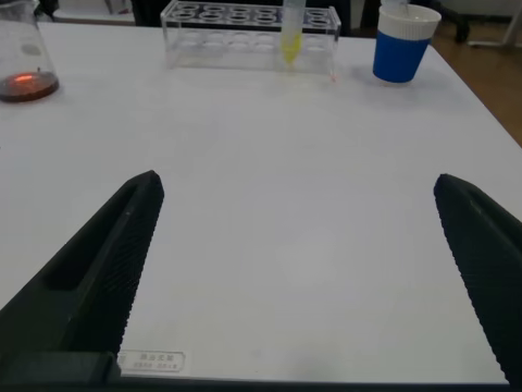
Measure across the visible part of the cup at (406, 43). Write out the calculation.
True size ≈ 6.5 cm
Opposite edges: (376, 40), (427, 46)
Size in the image = √((427 - 376)² + (46 - 40)²) = 51 px
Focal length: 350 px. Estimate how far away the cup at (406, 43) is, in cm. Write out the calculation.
Depth = focal length · true size / size in the image = 350 · 6.5 / 51 = 44.6 cm
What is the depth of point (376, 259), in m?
0.275
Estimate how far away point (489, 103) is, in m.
2.026
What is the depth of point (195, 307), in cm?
23.9
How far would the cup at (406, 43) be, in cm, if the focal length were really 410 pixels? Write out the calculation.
Depth = focal length · true size / size in the image = 410 · 6.5 / 51 = 52.3 cm
